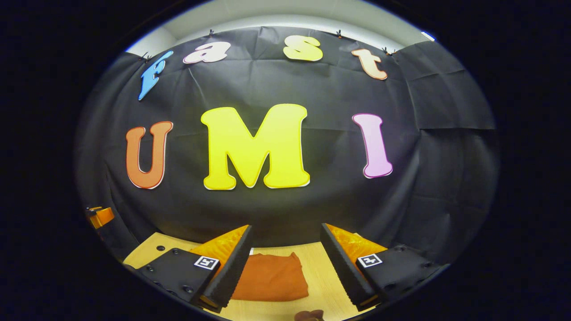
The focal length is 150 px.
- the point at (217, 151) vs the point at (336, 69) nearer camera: The point at (217, 151)
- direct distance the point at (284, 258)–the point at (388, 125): 82.5 cm
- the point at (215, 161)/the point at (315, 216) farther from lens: The point at (315, 216)
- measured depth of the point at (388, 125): 53.7 cm
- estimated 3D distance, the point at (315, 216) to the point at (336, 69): 75.6 cm
